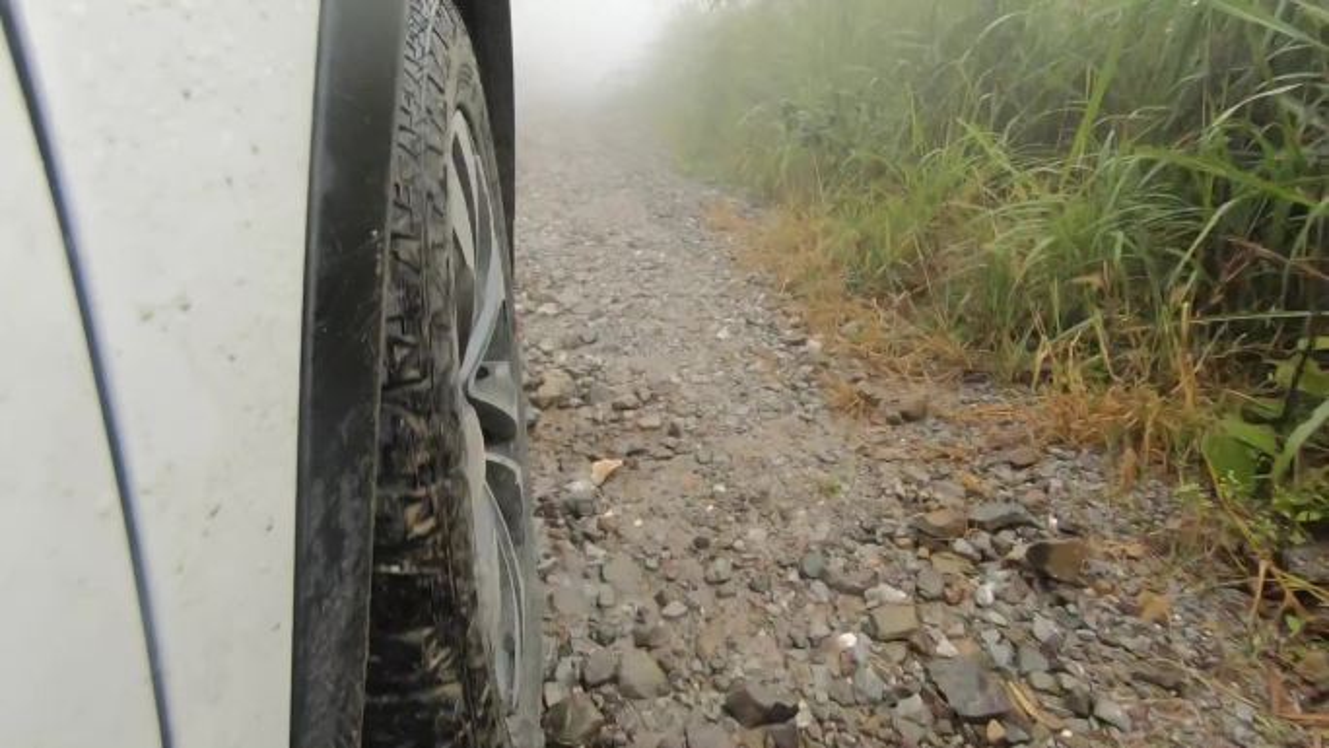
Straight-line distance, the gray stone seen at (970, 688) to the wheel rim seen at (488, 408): 45.9 cm.
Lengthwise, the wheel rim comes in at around 45.1 cm.
